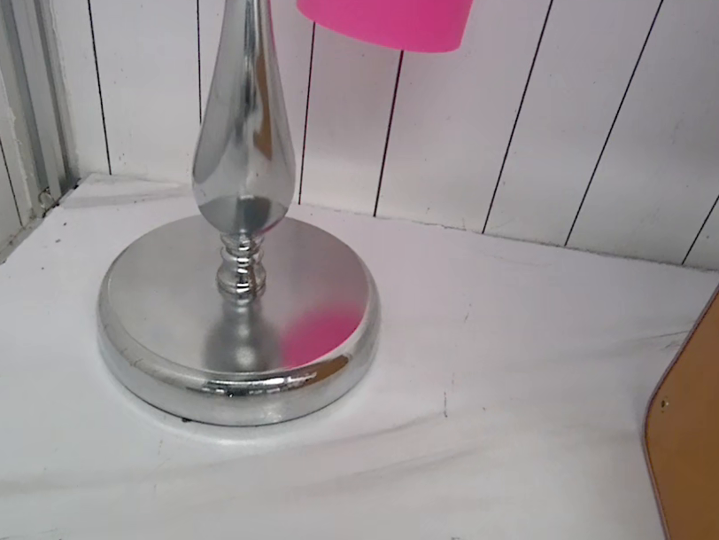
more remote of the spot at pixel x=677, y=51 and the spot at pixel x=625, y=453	spot at pixel x=677, y=51
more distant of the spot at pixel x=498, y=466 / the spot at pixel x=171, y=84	spot at pixel x=171, y=84
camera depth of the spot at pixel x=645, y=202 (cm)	43.0
